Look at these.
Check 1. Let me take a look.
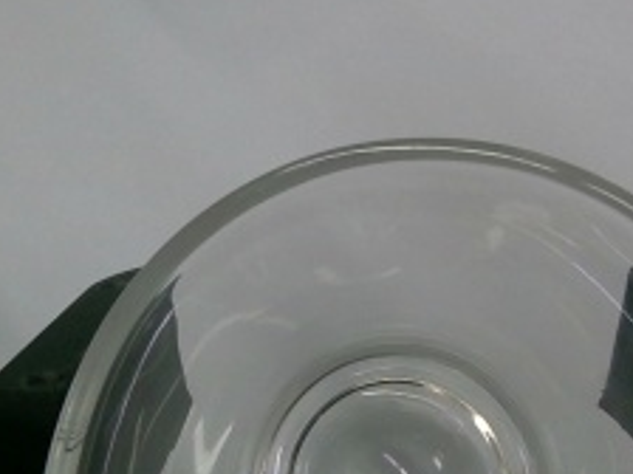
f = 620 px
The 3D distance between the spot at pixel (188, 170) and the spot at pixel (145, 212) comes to 1.8 cm.
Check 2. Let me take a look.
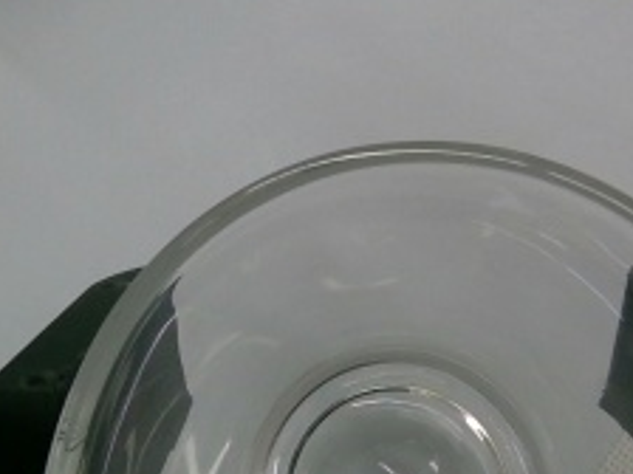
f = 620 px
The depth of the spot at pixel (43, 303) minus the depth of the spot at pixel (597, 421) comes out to 4.1 cm.
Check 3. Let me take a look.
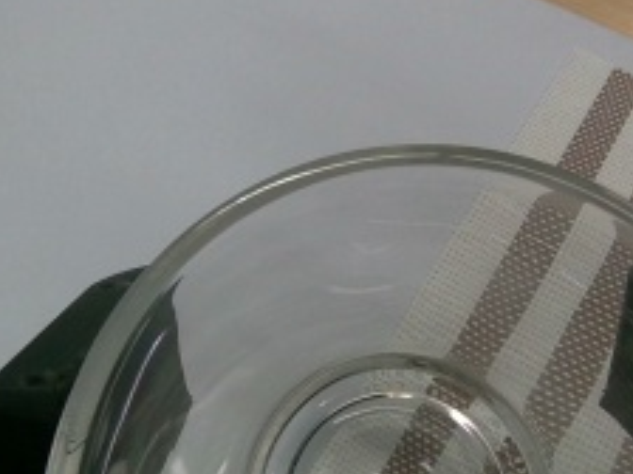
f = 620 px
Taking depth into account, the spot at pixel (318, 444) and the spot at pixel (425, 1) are 15.5 cm apart.
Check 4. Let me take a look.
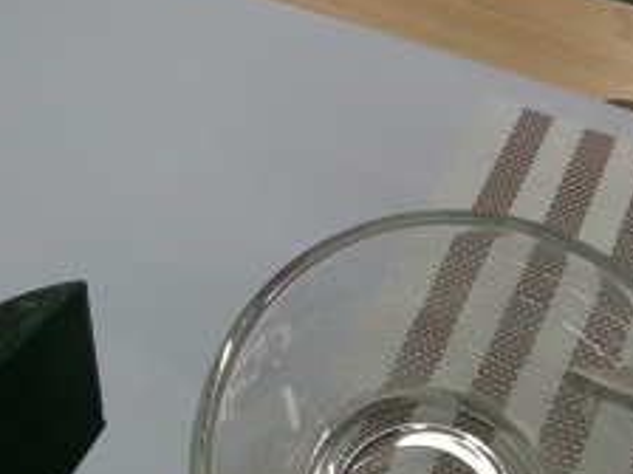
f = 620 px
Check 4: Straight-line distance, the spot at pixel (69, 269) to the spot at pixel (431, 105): 13.8 cm.
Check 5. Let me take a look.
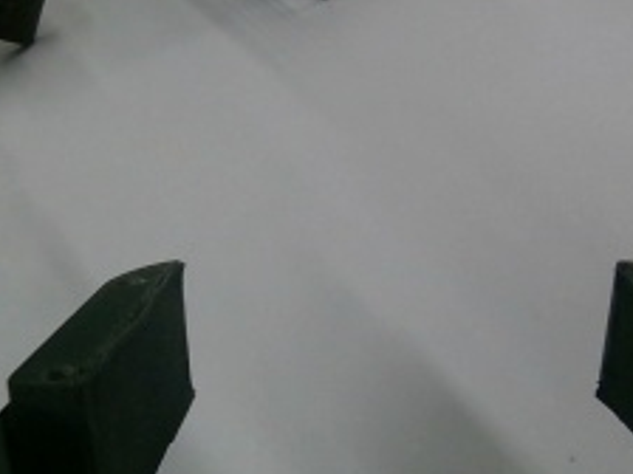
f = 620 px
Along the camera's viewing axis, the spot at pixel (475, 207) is 17.8 cm out.
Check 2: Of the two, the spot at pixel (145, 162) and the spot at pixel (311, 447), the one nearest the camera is the spot at pixel (311, 447).
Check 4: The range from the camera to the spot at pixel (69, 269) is 20.3 cm.
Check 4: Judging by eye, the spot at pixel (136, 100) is 24.2 cm from the camera.
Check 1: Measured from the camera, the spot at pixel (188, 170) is 18.6 cm away.
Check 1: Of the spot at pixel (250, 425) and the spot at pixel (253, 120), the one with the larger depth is the spot at pixel (253, 120).
